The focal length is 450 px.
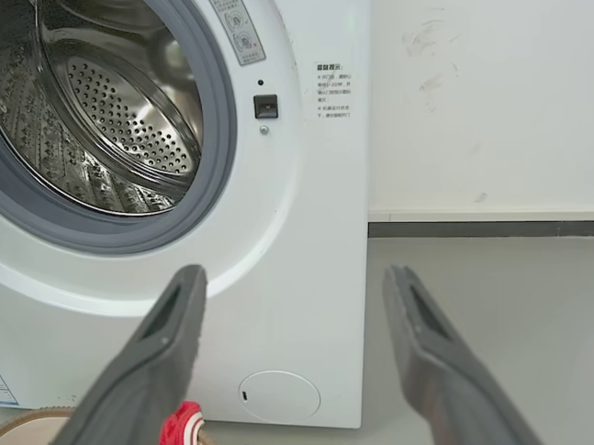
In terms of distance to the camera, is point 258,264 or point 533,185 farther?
point 533,185

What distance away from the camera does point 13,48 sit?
2.371 feet

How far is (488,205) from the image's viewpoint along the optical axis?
3.594 feet

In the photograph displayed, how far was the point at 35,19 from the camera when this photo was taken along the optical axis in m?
0.775

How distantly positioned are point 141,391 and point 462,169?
107.4 centimetres

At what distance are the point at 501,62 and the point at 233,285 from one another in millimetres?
761

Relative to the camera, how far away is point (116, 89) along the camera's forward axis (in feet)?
2.738

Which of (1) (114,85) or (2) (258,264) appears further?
(1) (114,85)

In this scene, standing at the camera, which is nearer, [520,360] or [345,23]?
[345,23]

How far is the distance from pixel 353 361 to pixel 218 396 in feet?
0.677

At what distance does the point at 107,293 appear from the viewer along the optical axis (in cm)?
57.1

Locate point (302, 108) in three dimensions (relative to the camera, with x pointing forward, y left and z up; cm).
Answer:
(42.5, -0.4, 10.4)

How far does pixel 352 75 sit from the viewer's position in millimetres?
407

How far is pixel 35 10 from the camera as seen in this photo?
76.9cm

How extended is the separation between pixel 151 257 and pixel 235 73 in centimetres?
24.2

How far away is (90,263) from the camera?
0.554m

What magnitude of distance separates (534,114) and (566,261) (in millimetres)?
343

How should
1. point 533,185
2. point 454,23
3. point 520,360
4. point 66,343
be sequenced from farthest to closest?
point 533,185, point 454,23, point 520,360, point 66,343

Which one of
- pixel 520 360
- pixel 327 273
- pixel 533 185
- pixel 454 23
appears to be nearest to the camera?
pixel 327 273

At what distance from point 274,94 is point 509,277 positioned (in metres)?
0.782

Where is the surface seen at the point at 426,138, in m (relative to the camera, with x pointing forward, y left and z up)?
(1.031, -0.286, 0.187)

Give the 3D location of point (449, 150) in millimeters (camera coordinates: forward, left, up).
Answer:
(1040, -341, 162)

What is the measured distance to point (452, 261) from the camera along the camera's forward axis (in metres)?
1.063
